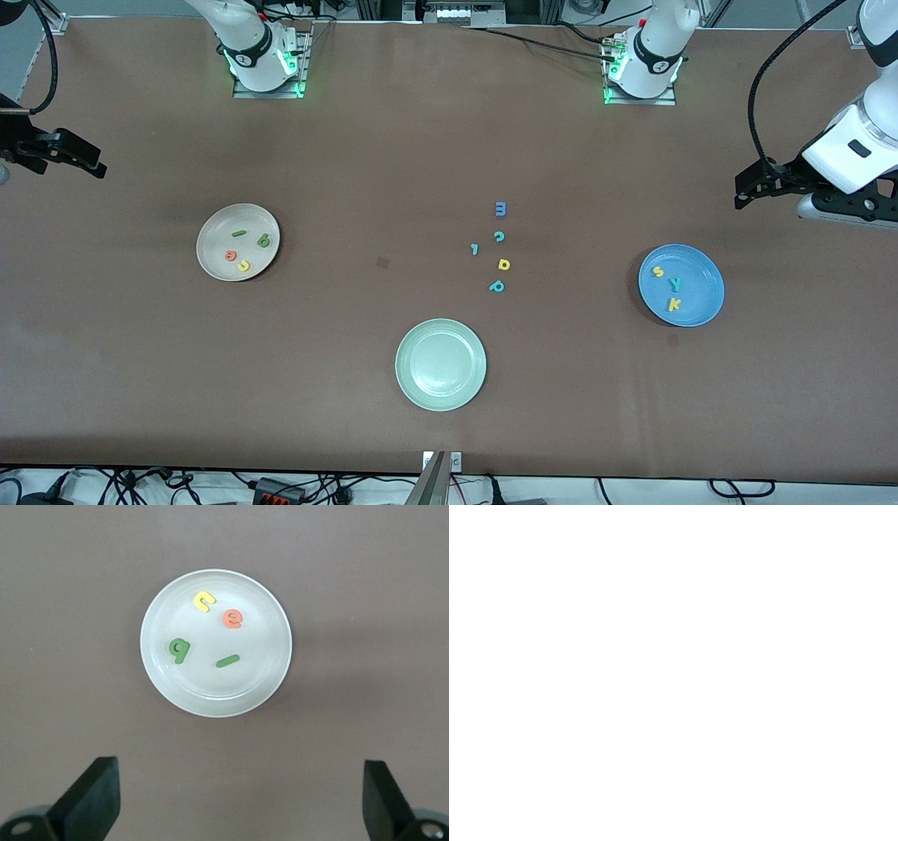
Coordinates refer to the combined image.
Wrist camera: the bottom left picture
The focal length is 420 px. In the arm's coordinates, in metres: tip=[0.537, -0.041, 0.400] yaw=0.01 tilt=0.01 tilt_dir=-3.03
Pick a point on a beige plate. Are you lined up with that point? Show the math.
Beige plate: at (267, 648)
Where the gripper would land: (264, 627)
Gap right in the image ≈ 0.004 m
Gap up in the image ≈ -0.028 m
Image right, in the arm's axes = (cos(yaw), sin(yaw)) = (cos(0.01), sin(0.01)) = (1.000, 0.010)
Image up, in the arm's axes = (-sin(yaw), cos(yaw)) = (-0.010, 1.000)
Move = gap right · image right + gap up · image up = 0.004 · (1.000, 0.010) + (-0.028) · (-0.010, 1.000) = (0.004, -0.028) m
New position = tip + move = (0.537, -0.041) + (0.004, -0.028) = (0.541, -0.069) m
Length of the move = √(0.004² + (-0.028)²) = 0.028 m
Lined up (within 0.02 m)? 0.028 ≥ 0.02, so no
